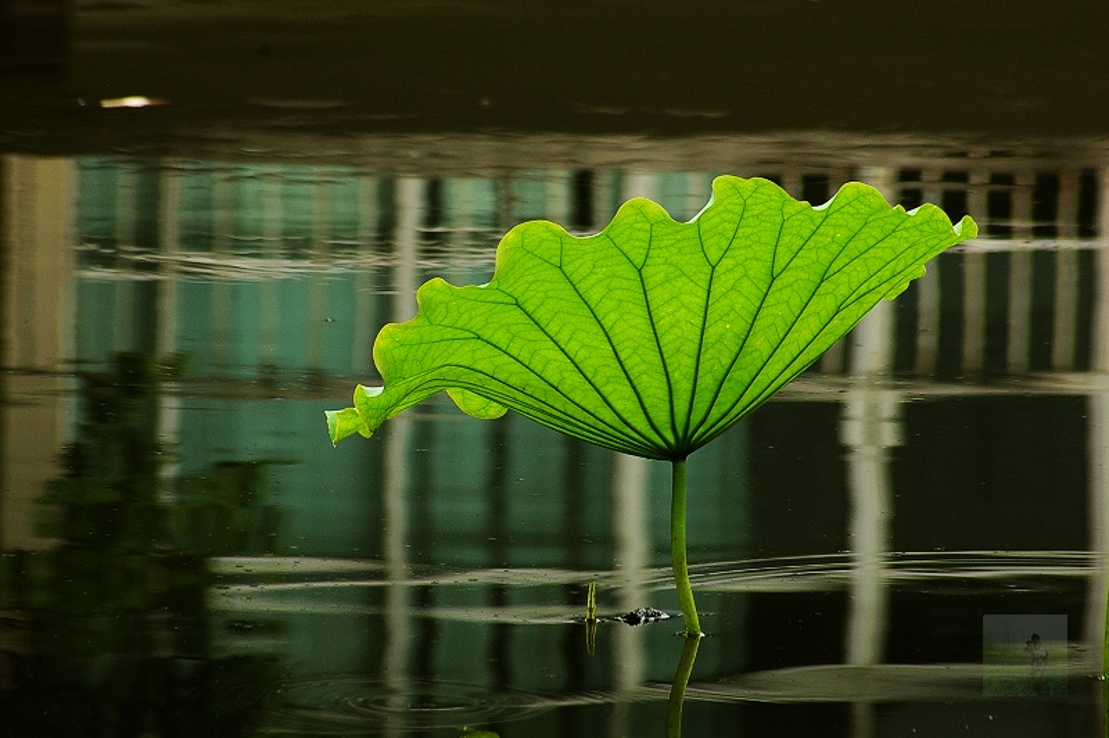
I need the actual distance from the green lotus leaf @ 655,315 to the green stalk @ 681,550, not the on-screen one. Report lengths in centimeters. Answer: That's roughly 14.1cm.
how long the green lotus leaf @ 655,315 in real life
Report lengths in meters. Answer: 0.377m end to end.
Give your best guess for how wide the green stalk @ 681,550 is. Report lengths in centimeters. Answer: About 0.8cm.
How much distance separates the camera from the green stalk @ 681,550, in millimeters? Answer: It's roughly 1164mm from the lens.
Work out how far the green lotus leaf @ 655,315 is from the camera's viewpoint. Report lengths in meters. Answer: The camera is 1.127m from the green lotus leaf @ 655,315.
